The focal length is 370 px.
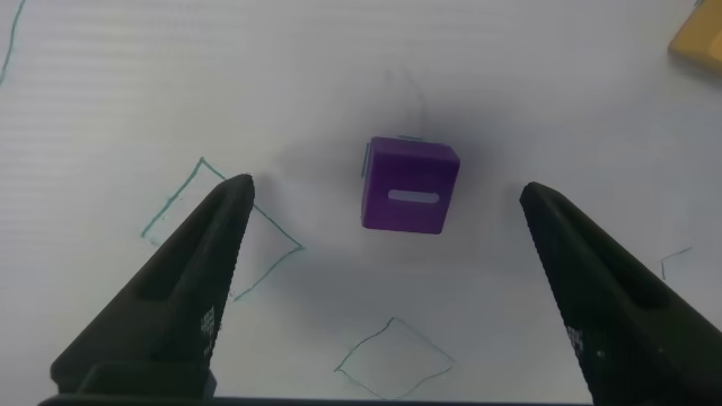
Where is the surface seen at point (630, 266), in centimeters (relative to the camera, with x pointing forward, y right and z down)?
(8.4, 6.3, 1.4)

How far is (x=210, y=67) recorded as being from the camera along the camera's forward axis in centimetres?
11.8

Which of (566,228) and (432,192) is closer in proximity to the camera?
(566,228)

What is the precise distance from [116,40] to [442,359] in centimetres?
19.5

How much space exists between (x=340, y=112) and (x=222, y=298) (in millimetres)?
71

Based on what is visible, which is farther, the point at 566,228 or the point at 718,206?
the point at 718,206

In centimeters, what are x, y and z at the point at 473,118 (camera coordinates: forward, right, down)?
(13.0, 4.1, -3.1)

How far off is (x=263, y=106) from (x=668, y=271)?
0.193 meters

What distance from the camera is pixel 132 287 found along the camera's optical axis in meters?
0.078

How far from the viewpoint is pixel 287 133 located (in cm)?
13.0

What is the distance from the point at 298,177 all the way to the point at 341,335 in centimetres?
8.6

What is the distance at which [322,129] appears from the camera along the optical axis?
12.9cm

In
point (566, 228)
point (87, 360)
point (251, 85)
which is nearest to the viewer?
point (87, 360)

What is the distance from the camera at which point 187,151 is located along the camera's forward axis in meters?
0.131

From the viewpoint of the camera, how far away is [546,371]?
20.0cm

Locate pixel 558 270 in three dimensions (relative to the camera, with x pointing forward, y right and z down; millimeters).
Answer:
(100, 55, 17)

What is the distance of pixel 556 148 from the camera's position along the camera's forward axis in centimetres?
13.7

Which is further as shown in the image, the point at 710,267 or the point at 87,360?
the point at 710,267

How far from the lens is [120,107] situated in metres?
0.123

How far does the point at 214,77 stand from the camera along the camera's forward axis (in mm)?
120

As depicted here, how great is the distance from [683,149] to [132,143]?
0.673ft

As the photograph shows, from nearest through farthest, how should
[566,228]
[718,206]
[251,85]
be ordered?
[566,228]
[251,85]
[718,206]
